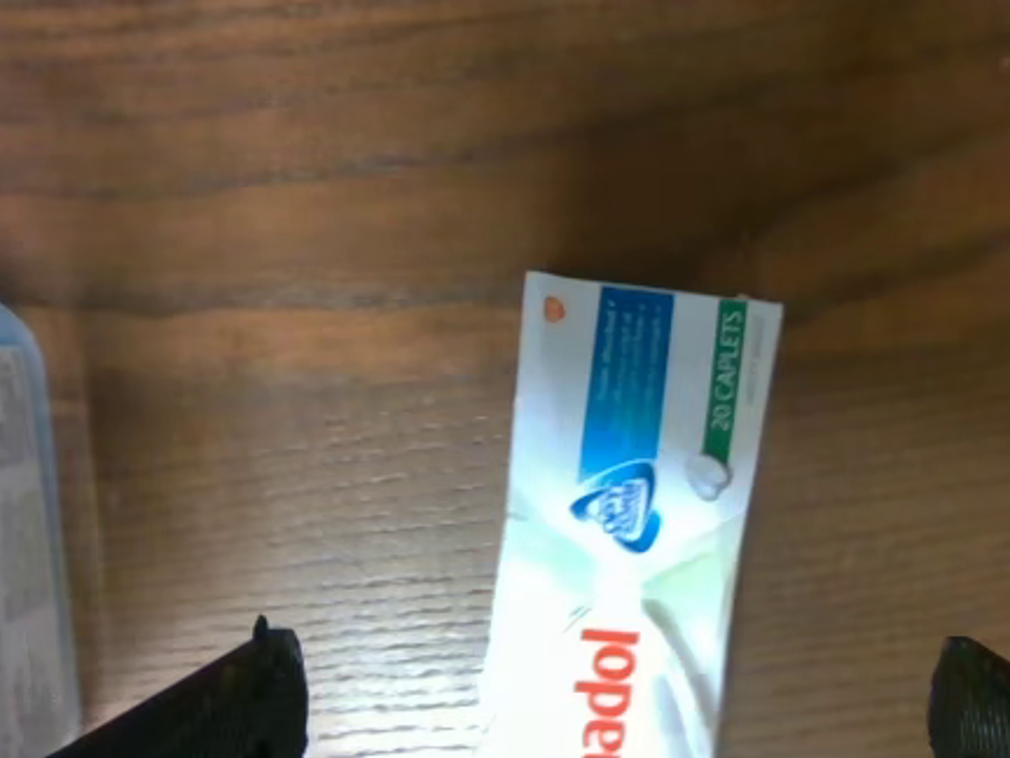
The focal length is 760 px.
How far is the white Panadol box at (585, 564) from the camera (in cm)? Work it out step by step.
Real size ≈ 4.6 cm
Edge pixels: (501, 554), (733, 584)
Size in the image = √((733 − 501)² + (584 − 554)²) = 234 px
Distance = focal length × real size / size in the image = 760 × 4.6 / 234 = 14.9 cm
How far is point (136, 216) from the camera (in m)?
0.169
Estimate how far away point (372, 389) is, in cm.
17.3
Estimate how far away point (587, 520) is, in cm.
14.6
